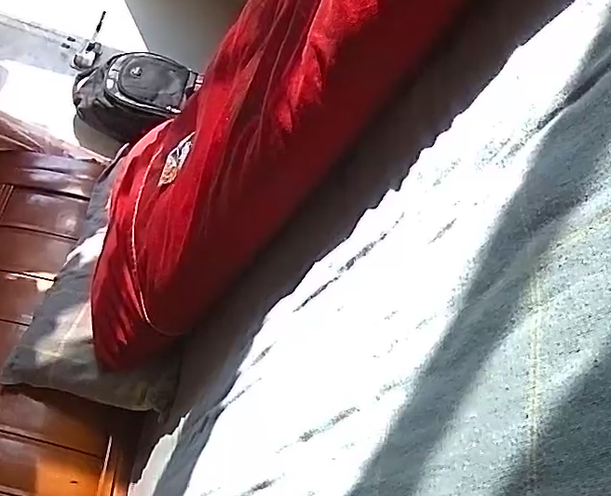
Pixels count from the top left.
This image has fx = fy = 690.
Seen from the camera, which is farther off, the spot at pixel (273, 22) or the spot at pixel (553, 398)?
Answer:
the spot at pixel (273, 22)
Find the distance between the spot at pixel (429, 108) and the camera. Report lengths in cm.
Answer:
61.6 cm
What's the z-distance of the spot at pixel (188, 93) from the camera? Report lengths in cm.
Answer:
193.6 cm
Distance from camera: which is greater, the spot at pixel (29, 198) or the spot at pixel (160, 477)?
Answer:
the spot at pixel (29, 198)
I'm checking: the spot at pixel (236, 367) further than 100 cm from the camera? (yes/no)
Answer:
no
